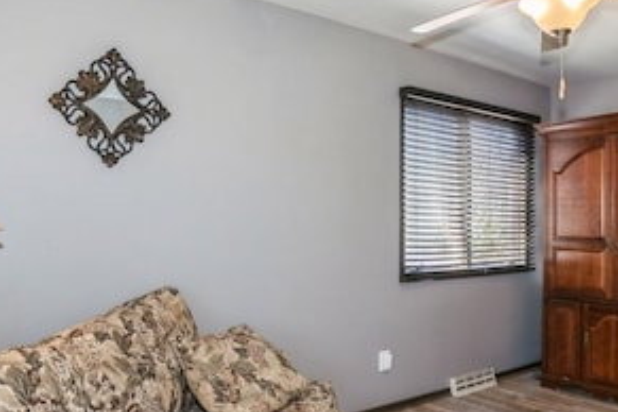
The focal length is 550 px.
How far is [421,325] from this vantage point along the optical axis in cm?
382

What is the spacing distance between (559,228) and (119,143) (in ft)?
10.1

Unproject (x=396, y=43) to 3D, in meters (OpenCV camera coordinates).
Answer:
(0.61, -1.08, 3.76)

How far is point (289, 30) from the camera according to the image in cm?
329

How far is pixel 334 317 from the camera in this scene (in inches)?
134

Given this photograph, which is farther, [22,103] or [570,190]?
[570,190]

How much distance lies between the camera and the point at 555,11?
2.07 metres

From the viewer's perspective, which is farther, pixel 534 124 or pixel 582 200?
pixel 534 124

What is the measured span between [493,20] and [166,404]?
2.76 m

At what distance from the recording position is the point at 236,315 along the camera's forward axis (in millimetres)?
3054

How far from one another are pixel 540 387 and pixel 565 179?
1.61 m

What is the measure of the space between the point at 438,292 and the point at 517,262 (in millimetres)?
979

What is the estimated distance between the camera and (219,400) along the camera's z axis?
2280 mm

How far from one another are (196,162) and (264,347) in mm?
1024

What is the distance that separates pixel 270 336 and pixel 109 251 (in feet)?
3.29

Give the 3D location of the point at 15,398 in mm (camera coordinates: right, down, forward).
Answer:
(-750, 505, 1503)

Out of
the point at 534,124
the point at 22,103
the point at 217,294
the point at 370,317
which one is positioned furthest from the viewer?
the point at 534,124

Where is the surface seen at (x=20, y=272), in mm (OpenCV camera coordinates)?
(-1219, 297, 2509)

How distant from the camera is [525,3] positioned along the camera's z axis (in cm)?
210

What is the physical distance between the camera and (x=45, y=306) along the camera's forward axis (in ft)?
8.39

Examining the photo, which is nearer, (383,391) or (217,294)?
(217,294)

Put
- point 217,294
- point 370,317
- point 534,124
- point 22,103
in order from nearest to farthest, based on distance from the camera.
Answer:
point 22,103 < point 217,294 < point 370,317 < point 534,124

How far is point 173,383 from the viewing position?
7.39ft
